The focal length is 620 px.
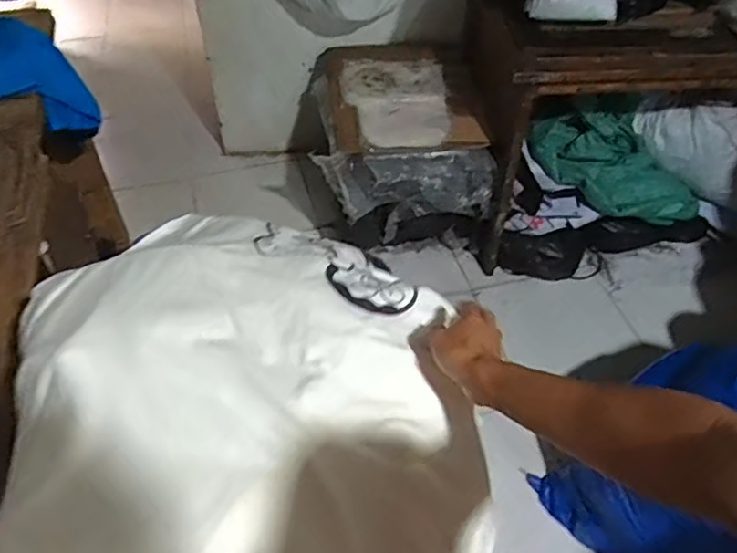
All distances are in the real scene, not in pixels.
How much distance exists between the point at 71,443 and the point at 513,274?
1621mm

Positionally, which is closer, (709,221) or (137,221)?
(709,221)

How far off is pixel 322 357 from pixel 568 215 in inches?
55.37

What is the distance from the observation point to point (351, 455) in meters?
0.623

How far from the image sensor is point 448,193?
1.770 m

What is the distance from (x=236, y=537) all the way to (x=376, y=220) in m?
1.594

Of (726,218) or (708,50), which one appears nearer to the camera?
(708,50)

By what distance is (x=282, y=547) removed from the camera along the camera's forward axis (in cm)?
56.8

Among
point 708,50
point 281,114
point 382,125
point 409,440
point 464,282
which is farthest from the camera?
point 281,114

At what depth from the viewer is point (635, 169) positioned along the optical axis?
1881 millimetres

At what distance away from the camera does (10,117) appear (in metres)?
1.146

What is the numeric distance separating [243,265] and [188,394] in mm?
175

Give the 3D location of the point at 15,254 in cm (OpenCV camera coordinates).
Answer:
(-55.7, -3.6, 98.1)

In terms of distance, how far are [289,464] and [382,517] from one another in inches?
4.26

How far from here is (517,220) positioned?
1871 millimetres

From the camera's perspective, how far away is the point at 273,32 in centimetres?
212.8

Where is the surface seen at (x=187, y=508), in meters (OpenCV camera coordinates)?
(-0.165, 0.211, 0.582)

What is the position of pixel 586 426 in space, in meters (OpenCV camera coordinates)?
(0.177, 0.121, 0.509)

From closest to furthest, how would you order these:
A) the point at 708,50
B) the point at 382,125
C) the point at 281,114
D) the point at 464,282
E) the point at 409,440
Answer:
the point at 409,440 → the point at 708,50 → the point at 382,125 → the point at 464,282 → the point at 281,114

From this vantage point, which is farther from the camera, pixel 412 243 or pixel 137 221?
pixel 137 221

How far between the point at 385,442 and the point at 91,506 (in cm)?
28.0

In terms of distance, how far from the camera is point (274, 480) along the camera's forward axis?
59.6cm

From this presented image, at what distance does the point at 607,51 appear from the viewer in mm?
1487
